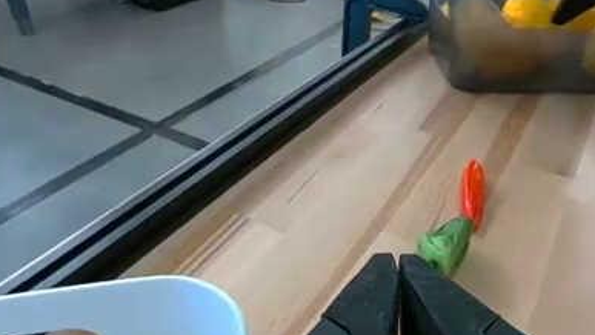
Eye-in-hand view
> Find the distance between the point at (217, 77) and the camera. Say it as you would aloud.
two hundred fifty-seven centimetres
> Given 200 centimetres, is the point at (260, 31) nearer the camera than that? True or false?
false
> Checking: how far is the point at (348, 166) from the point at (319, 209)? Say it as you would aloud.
five centimetres
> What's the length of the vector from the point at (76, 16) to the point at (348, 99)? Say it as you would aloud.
three hundred forty centimetres
